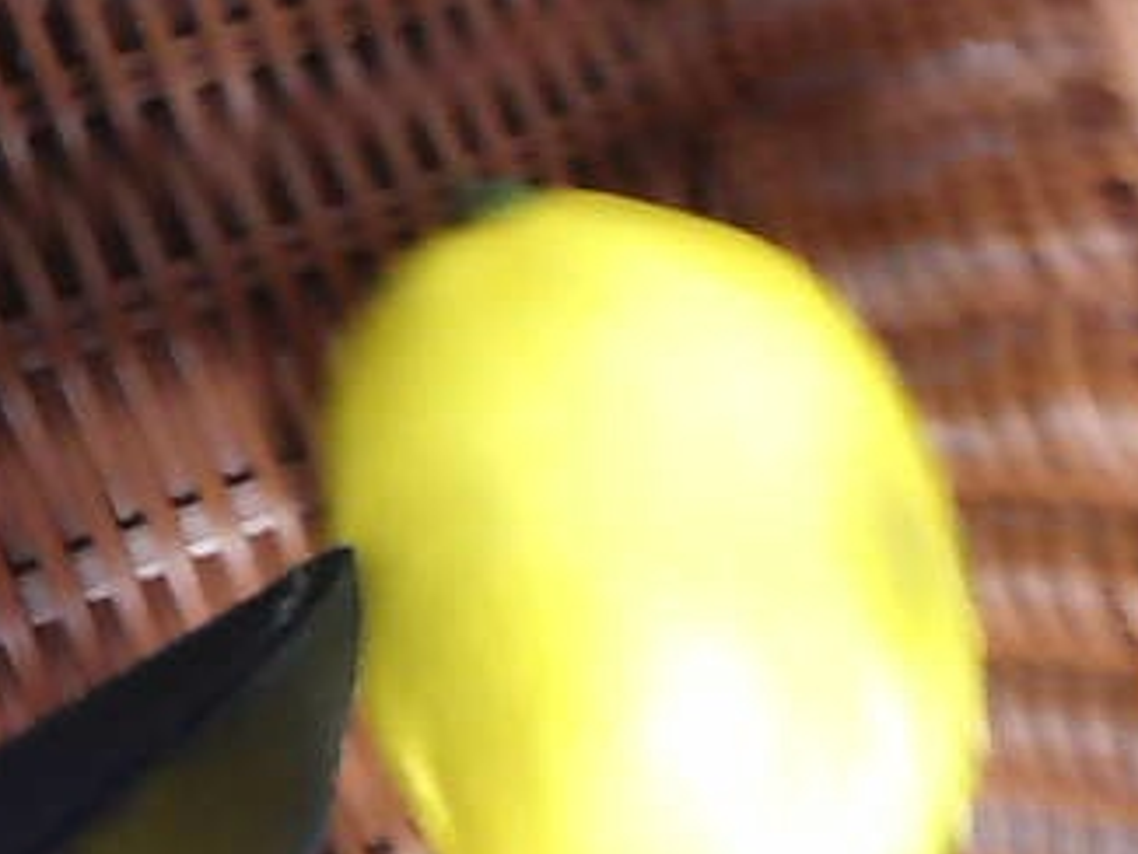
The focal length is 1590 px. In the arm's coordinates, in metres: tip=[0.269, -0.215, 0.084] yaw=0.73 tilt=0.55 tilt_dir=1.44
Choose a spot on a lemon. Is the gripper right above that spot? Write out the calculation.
Lemon: pixel (663, 610)
Spot straight below the gripper: (739, 638)
Offset right in the picture: about -0.006 m
Offset up in the picture: about 0.003 m
Picture right, in the arm's axes = (cos(yaw), sin(yaw)) = (cos(0.73), sin(0.73)) = (0.745, 0.667)
Picture up, in the arm's axes = (-sin(yaw), cos(yaw)) = (-0.667, 0.745)
Move = offset right * picture right + offset up * picture up = -0.006 * (0.745, 0.667) + 0.003 * (-0.667, 0.745) = (-0.006, -0.002) m
New position = tip + move = (0.269, -0.215) + (-0.006, -0.002) = (0.263, -0.217) m
Length of the move = sqrt((-0.006)^2 + (-0.002)^2) = 0.006 m
Lined up (within 0.02 m)? 0.006 < 0.02, so yes
